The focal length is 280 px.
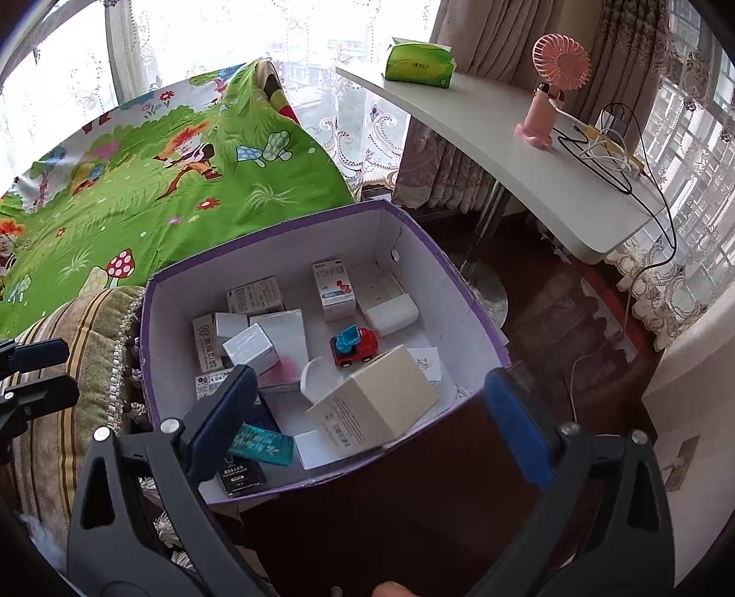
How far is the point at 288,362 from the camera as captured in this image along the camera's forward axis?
28.6 cm

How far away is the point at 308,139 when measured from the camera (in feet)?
1.171

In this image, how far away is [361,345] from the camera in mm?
310

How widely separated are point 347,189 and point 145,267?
10.87 inches

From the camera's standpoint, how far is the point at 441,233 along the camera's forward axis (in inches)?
46.71

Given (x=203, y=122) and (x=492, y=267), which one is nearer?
(x=203, y=122)

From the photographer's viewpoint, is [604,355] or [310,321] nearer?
[310,321]

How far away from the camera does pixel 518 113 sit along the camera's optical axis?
43.5cm

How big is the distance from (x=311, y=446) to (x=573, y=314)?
4.355 feet

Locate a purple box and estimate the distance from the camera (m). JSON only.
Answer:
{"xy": [276, 230], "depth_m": 0.297}

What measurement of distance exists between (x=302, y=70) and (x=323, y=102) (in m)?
0.123

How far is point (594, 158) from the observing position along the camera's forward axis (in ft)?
1.162

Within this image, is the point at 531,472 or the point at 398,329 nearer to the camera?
the point at 531,472

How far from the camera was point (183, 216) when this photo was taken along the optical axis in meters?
0.308

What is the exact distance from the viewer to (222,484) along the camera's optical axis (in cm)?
20.1

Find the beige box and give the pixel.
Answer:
(375, 407)

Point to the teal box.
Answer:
(265, 448)

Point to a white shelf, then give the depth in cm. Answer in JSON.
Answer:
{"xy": [506, 152], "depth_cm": 28.5}

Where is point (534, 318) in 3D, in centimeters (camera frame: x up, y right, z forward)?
(-13.9, 69.4, 106.3)

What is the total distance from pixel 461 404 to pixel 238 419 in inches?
6.93

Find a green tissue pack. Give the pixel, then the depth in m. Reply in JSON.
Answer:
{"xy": [421, 62], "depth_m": 0.409}

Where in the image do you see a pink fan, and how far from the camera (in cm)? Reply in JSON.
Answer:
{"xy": [551, 92], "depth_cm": 26.7}

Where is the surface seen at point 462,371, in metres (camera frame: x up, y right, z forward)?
(-0.097, 0.102, 0.298)
